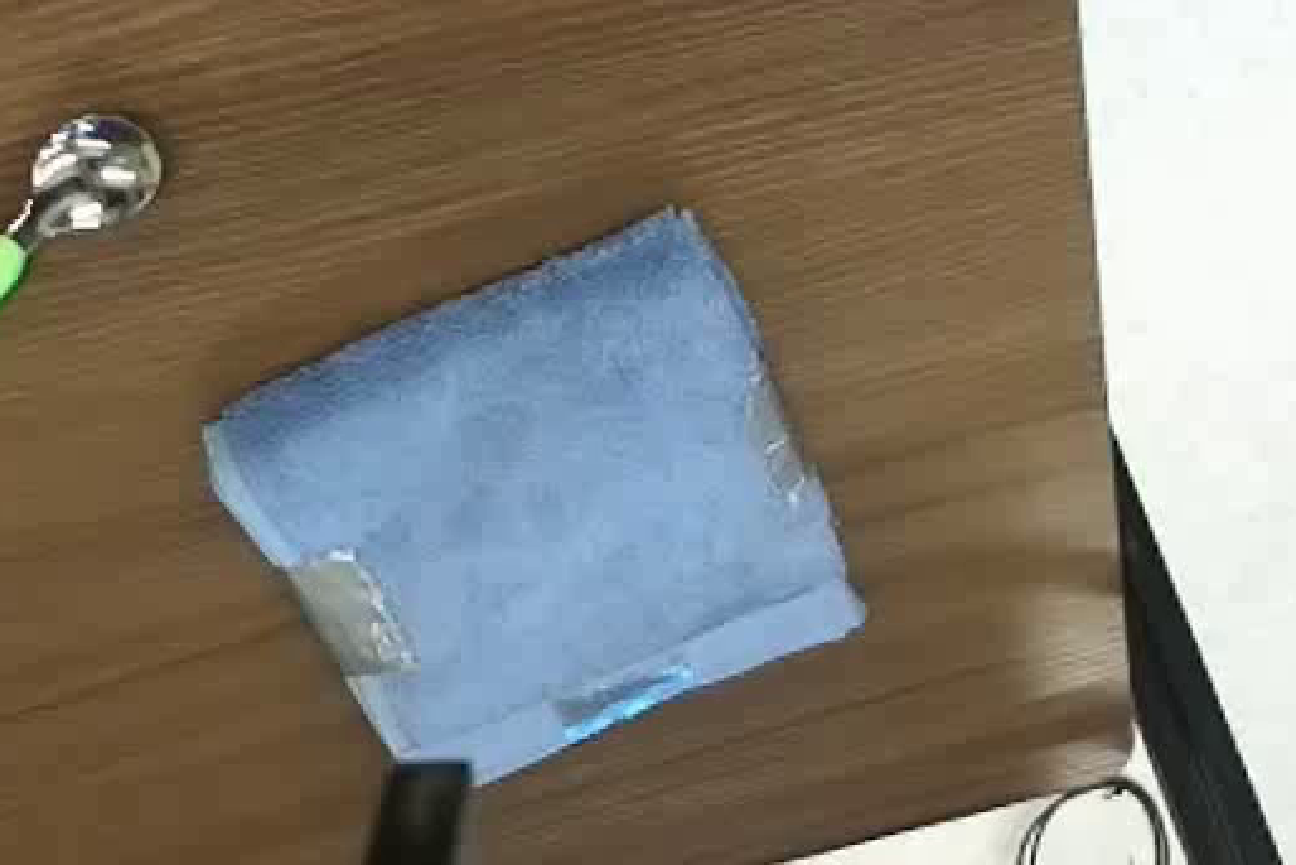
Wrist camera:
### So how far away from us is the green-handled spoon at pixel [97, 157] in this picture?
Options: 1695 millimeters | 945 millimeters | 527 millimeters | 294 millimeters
527 millimeters

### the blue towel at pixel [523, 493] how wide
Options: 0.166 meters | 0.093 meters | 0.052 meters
0.166 meters

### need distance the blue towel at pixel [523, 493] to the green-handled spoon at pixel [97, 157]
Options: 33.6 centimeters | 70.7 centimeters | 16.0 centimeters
16.0 centimeters

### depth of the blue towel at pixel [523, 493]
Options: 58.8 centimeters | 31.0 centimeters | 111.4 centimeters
58.8 centimeters

